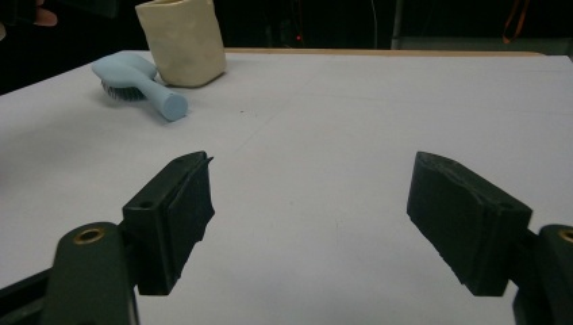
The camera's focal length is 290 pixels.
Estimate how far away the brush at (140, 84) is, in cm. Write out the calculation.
Actual span ≈ 5.8 cm
Opposite edges: (134, 101), (150, 62)
Span in the image = √((150 - 134)² + (101 - 62)²) = 42 px
Distance = focal length · actual span / span in the image = 290 · 5.8 / 42 = 40.0 cm
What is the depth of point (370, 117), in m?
0.286
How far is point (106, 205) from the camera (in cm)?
22.6
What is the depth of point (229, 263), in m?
0.169
